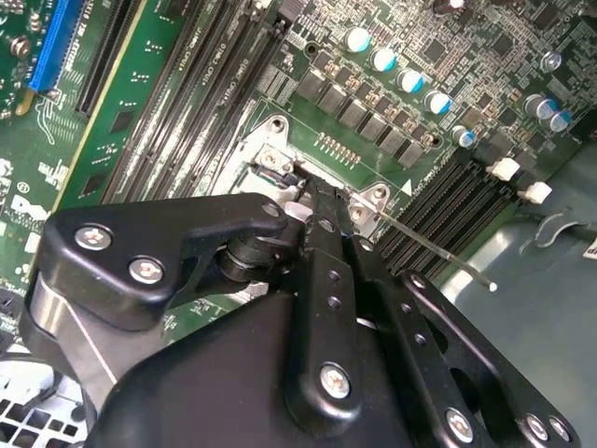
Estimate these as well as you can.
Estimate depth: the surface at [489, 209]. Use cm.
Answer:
17.4
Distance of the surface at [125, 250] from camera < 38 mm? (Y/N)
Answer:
N
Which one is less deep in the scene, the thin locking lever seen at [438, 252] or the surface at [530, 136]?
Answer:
surface at [530, 136]
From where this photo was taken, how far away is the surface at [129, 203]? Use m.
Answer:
0.083
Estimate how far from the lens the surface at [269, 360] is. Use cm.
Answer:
6.8
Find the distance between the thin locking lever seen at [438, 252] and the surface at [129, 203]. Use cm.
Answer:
15.1
